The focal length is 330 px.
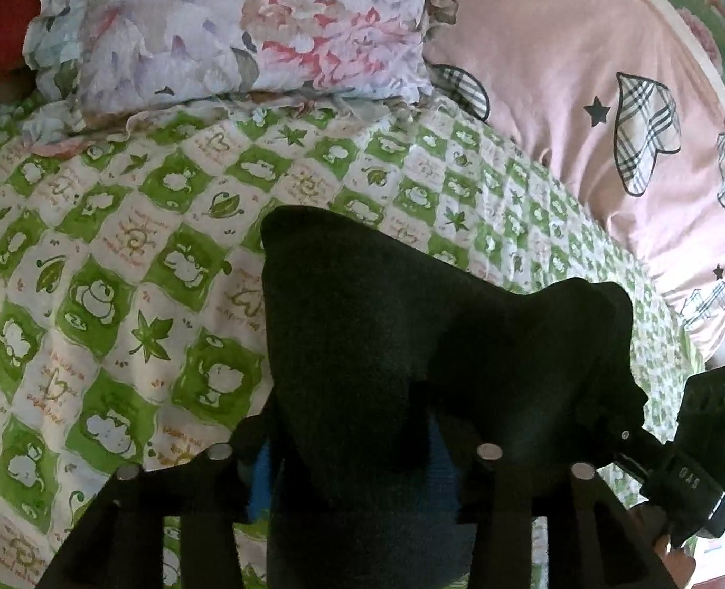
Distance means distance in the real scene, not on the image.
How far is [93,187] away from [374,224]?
7.80 inches

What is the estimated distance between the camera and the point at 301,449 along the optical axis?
0.310 ft

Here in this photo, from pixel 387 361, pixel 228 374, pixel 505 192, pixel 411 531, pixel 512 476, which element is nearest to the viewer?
pixel 512 476

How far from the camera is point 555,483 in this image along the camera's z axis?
0.06 m

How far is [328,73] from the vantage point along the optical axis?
0.24 metres

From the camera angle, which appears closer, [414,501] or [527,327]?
[414,501]

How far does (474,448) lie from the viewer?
78 millimetres

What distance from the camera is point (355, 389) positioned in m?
0.10

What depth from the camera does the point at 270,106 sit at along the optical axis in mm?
236

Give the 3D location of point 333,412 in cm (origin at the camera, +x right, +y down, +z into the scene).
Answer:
(-0.9, 3.8, 10.0)

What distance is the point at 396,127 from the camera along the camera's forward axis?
0.975 feet

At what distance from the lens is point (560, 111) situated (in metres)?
0.34

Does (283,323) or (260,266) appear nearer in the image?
(283,323)

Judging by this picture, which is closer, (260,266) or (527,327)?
(527,327)

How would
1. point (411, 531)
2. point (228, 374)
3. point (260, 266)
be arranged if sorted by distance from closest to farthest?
point (411, 531) → point (228, 374) → point (260, 266)

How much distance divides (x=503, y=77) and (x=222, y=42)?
1.133ft

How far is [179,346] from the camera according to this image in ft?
0.45

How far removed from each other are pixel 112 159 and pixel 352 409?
0.714ft

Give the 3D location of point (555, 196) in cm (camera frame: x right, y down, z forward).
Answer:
(26.9, -13.8, 38.3)

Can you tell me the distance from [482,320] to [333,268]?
7.8 cm

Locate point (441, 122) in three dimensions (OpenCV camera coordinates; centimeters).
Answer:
(9.3, -20.2, 33.7)

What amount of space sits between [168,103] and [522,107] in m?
0.42

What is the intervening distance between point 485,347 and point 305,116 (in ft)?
0.77
